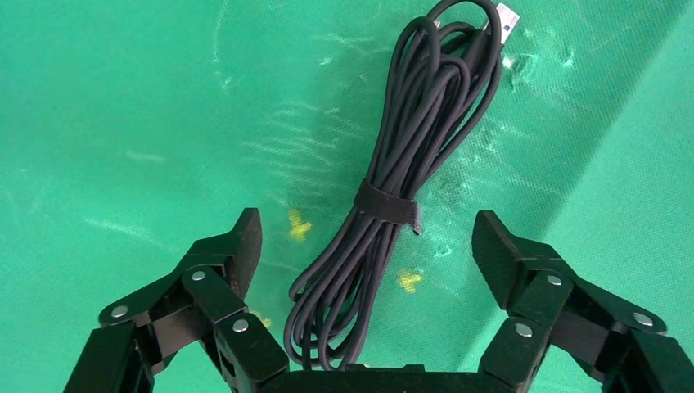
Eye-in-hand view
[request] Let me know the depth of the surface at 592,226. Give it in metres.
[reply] 0.173
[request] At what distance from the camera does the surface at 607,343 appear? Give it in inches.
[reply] 3.8
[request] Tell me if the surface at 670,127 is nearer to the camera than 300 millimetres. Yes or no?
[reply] Yes.
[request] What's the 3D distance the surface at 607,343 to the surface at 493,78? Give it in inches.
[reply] 4.3
